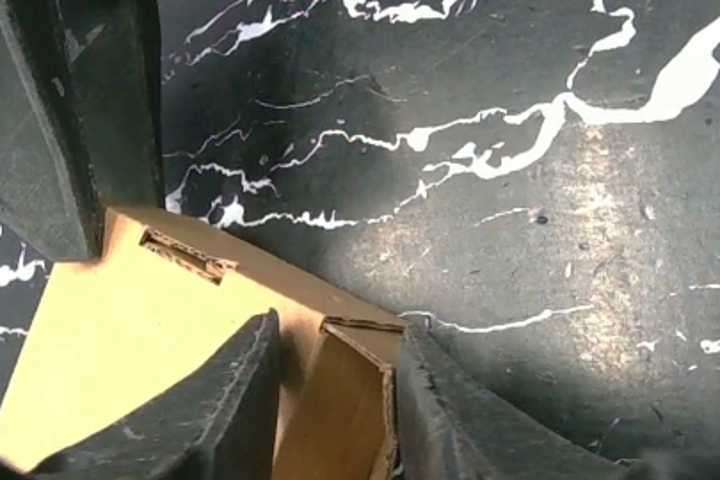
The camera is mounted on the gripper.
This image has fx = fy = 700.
lateral correction for the brown cardboard box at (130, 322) - Left
the brown cardboard box forward distance from tips along the gripper's axis - 1.7 cm
